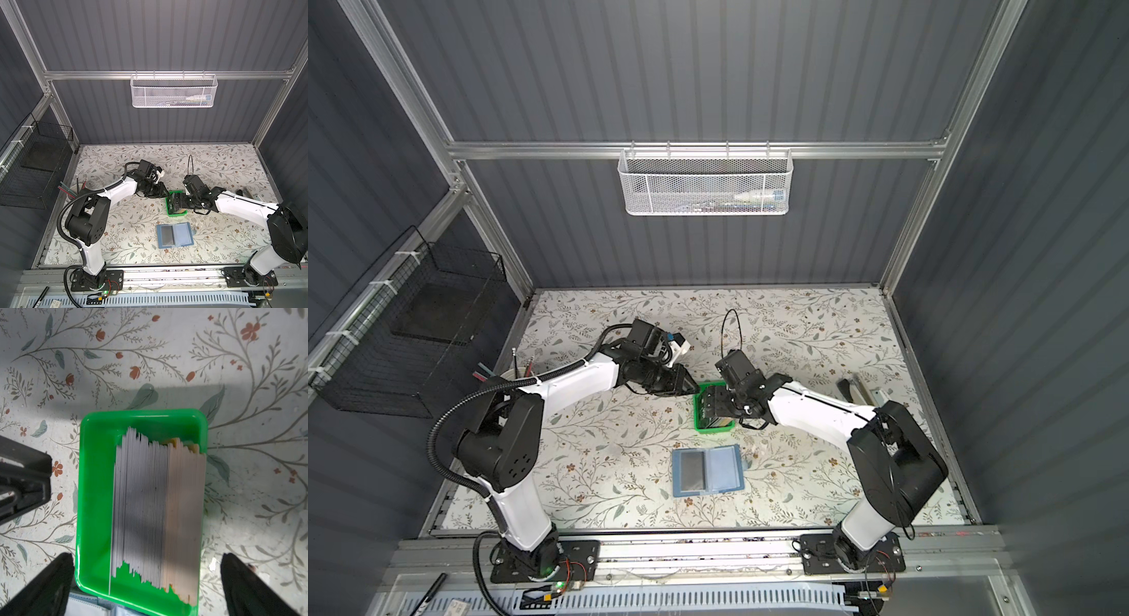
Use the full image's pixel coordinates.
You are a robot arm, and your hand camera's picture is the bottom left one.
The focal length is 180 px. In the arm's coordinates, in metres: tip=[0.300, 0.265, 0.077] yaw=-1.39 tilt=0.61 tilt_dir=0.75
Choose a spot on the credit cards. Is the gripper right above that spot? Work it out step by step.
Credit cards: at (144, 504)
Where the gripper would land: (156, 548)
Offset right in the image ≈ -0.007 m
Offset up in the image ≈ 0.026 m
Image right, in the arm's axes = (cos(yaw), sin(yaw)) = (cos(-1.39), sin(-1.39)) = (0.180, -0.984)
Image up, in the arm's axes = (-sin(yaw), cos(yaw)) = (0.984, 0.180)
Move = offset right · image right + offset up · image up = -0.007 · (0.180, -0.984) + 0.026 · (0.984, 0.180) = (0.024, 0.012) m
New position = tip + move = (0.300, 0.265) + (0.024, 0.012) = (0.324, 0.277) m
Distance to move = √(0.024² + 0.012²) = 0.027 m
Lined up (within 0.02 m)? 0.027 ≥ 0.02, so no
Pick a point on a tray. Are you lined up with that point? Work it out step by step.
Tray: at (95, 486)
Where the gripper would land: (156, 548)
Offset right in the image ≈ -0.057 m
Offset up in the image ≈ 0.034 m
Image right, in the arm's axes = (cos(yaw), sin(yaw)) = (cos(-1.39), sin(-1.39)) = (0.180, -0.984)
Image up, in the arm's axes = (-sin(yaw), cos(yaw)) = (0.984, 0.180)
Move = offset right · image right + offset up · image up = -0.057 · (0.180, -0.984) + 0.034 · (0.984, 0.180) = (0.023, 0.062) m
New position = tip + move = (0.300, 0.265) + (0.023, 0.062) = (0.323, 0.327) m
Distance to move = √(0.023² + 0.062²) = 0.066 m
Lined up (within 0.02 m)? 0.066 ≥ 0.02, so no
